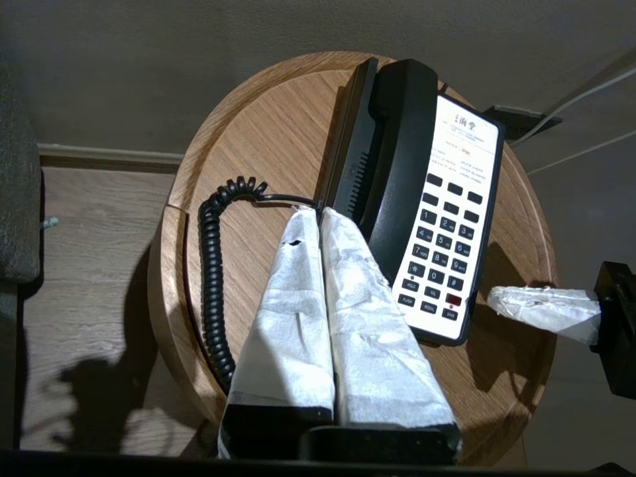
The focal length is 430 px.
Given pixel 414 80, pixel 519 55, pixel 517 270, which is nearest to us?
pixel 414 80

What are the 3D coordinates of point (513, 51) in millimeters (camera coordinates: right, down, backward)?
(253, -245, -588)

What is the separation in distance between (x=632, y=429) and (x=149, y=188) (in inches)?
43.26

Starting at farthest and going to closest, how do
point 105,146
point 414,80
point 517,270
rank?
point 105,146 → point 517,270 → point 414,80

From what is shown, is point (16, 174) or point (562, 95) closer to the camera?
point (16, 174)

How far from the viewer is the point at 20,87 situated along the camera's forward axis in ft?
1.63

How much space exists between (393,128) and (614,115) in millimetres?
724

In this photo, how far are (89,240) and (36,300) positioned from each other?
147 mm

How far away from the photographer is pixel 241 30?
1.524 feet

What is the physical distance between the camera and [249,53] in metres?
0.51

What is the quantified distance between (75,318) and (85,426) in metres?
0.20

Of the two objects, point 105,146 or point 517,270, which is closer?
point 517,270

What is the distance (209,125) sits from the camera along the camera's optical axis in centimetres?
35.2

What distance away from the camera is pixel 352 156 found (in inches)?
13.58

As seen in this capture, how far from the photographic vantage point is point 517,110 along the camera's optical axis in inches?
30.24

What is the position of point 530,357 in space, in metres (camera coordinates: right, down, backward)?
(0.216, 0.121, -0.457)

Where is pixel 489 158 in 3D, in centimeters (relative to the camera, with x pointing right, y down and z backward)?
(15.3, -7.2, -40.4)

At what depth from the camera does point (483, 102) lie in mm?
725

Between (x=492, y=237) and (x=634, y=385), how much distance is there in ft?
0.69

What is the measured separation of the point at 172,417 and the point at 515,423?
658 millimetres

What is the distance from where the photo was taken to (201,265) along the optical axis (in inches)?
12.77

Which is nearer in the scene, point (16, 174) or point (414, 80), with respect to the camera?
point (414, 80)

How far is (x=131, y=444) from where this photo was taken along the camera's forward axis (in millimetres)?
795
